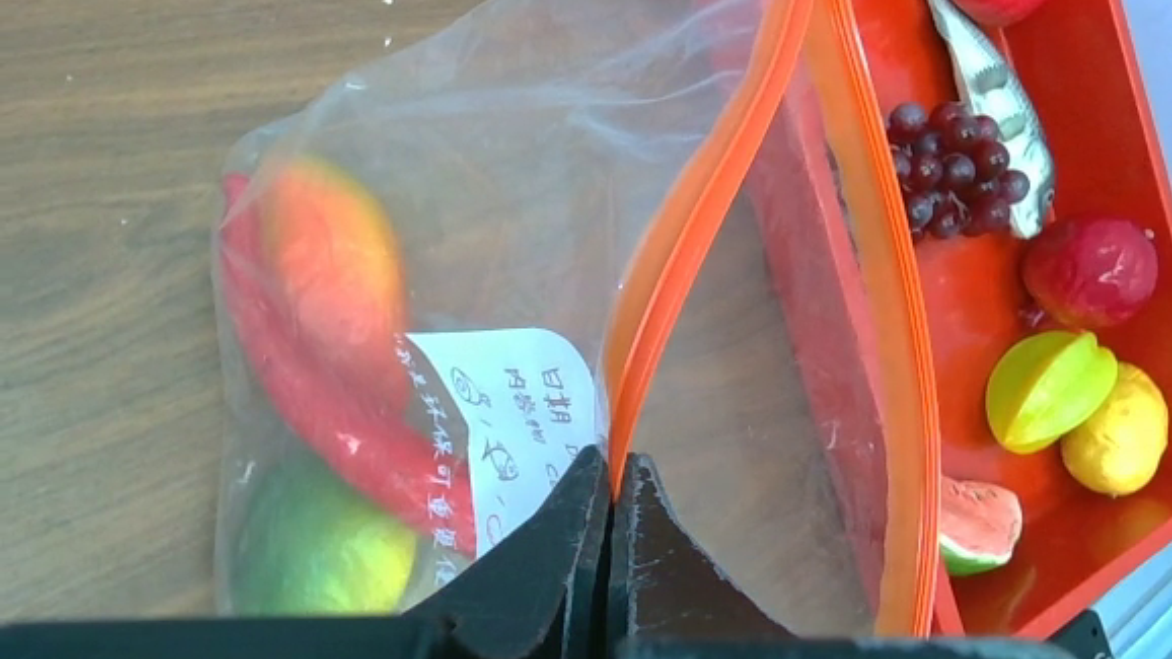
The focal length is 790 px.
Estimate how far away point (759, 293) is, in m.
0.443
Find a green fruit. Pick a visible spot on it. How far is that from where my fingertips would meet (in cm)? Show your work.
Where the fingertips would meet: at (618, 465), depth ≈ 14.8 cm
Green fruit: at (305, 542), depth ≈ 30.5 cm
Ahead = object depth - fingertip depth = 30.5 - 14.8 = 15.7 cm
Right of the fingertips ≈ -13.1 cm
Down from the fingertips ≈ 5.6 cm
Straight-line distance = √(ahead² + right² + down²) = √(15.7² + (-13.1)² + 5.6²) = 21.2 cm
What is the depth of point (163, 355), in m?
0.308
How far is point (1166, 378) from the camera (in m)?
0.530
